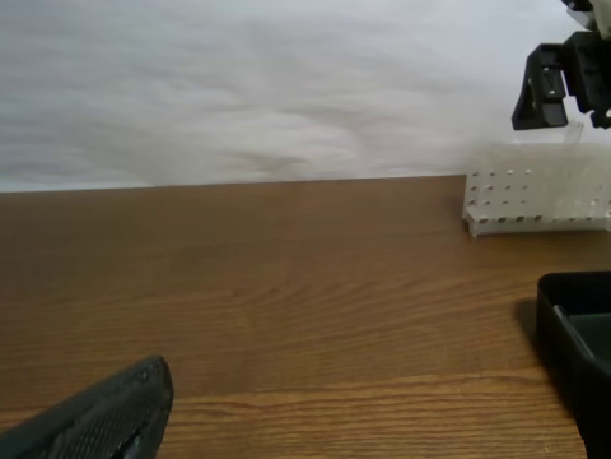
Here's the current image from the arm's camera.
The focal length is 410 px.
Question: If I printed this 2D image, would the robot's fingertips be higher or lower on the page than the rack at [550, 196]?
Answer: lower

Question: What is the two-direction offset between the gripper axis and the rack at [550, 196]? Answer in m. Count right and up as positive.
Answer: [0.185, -0.104]

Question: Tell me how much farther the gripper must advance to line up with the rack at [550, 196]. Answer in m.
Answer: 0.385

